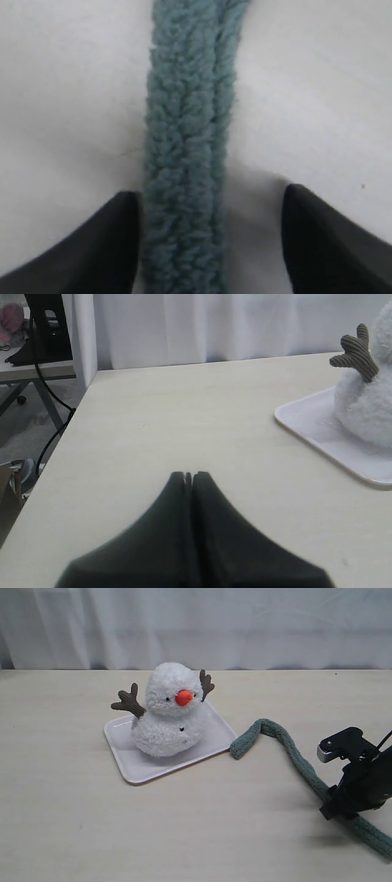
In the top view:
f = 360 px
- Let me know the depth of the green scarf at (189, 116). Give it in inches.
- About 3.9 in
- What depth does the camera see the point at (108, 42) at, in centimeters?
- About 12.5 cm
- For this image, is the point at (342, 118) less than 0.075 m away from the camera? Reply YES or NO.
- NO
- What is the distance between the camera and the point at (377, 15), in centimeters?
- About 12.6 cm
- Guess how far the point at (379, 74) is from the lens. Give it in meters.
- About 0.129 m
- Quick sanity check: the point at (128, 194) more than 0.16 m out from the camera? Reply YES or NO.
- NO
